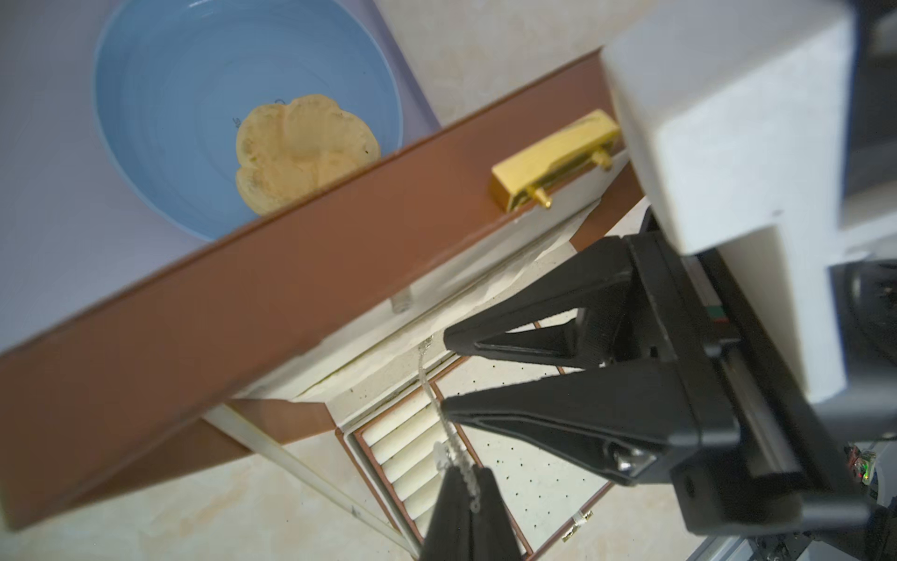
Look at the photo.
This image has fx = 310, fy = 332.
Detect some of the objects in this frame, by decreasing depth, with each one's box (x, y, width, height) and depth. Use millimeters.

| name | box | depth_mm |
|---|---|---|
| blue plate | [94, 0, 308, 240] | 227 |
| beige bread | [236, 94, 144, 121] | 217 |
| brown jewelry box | [0, 51, 641, 477] | 55 |

